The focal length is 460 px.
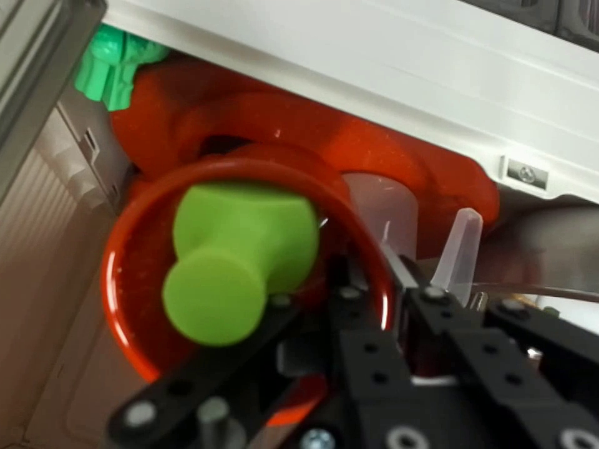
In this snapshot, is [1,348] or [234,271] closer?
[234,271]

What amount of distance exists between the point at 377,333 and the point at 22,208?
0.239 metres

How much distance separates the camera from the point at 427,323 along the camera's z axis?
0.387ft

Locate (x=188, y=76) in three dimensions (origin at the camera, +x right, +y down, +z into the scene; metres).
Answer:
(-0.058, -0.077, 0.236)

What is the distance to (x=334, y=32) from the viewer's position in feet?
0.606

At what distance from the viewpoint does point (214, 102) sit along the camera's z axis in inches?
10.23

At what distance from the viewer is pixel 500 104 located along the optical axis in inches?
7.49

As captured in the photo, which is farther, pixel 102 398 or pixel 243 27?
pixel 102 398

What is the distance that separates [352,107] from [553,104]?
0.275ft

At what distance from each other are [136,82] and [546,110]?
0.646 ft

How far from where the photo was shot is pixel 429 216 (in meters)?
0.303

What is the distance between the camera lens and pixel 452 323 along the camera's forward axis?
117 mm

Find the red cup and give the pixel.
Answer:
[148, 259]

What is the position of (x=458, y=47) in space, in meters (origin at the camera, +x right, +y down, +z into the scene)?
(0.066, -0.074, 0.193)

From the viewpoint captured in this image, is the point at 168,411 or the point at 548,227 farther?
the point at 548,227

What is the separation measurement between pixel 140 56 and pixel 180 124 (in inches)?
3.08

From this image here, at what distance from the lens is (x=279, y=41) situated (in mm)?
180

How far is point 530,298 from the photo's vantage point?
241mm
